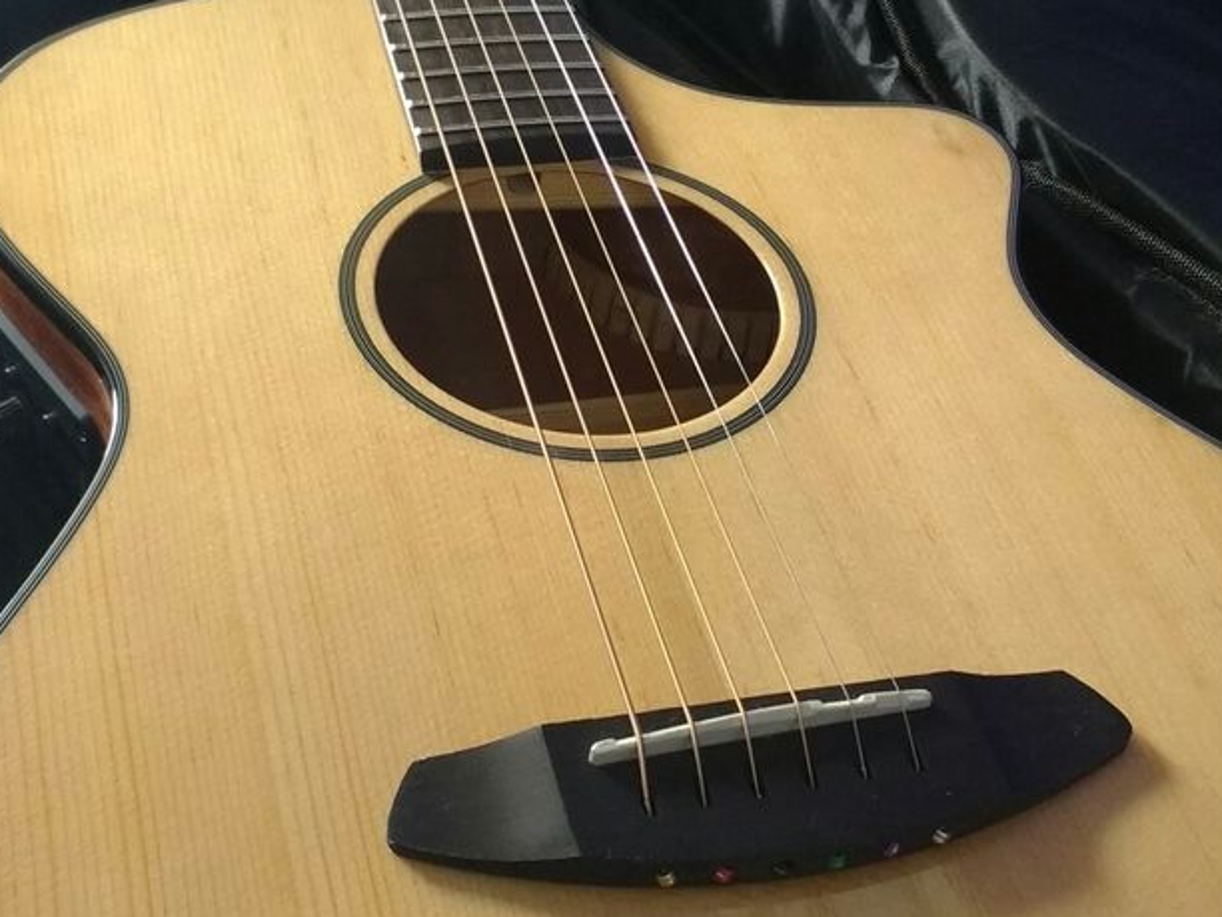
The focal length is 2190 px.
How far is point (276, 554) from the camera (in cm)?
47.1
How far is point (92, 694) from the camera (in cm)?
44.5
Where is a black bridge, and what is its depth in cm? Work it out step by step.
Position in the image: (755, 782)
Edge pixels: (390, 828), (1127, 734)
Span in the image = sqrt((1127 - 390)^2 + (828 - 734)^2) = 743 px
Real span: about 14.9 cm
Distance from the camera = focal length * real span / span in the image = 2190 * 14.9 / 743 = 43.9 cm
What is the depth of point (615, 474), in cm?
49.7
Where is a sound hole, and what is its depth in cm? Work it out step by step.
Position in the image: (578, 300)
Edge pixels: (374, 280), (781, 326)
Span in the image = sqrt((781 - 374)^2 + (326 - 280)^2) = 410 px
Real span: about 10.8 cm
Distance from the camera = focal length * real span / span in the image = 2190 * 10.8 / 410 = 57.7 cm
